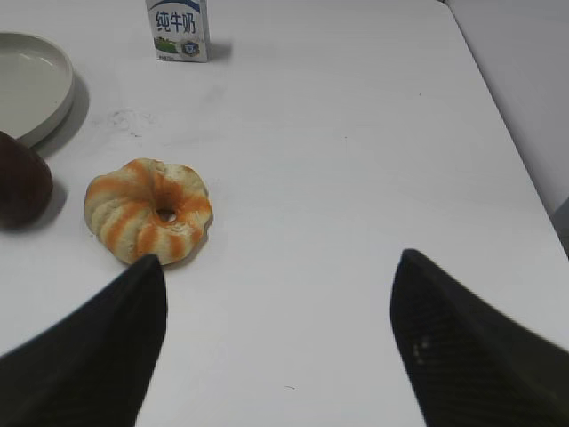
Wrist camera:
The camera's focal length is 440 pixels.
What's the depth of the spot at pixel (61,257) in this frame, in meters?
It's about 0.366 meters away.
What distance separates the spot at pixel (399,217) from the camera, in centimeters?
The depth is 37.1 centimeters.
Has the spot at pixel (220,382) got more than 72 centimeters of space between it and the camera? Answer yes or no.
no
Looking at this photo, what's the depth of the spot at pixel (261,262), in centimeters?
Depth: 35.1 centimeters.
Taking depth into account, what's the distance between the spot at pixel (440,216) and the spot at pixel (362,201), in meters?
Straight line: 0.066 meters.
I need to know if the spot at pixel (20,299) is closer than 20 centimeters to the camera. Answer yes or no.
no
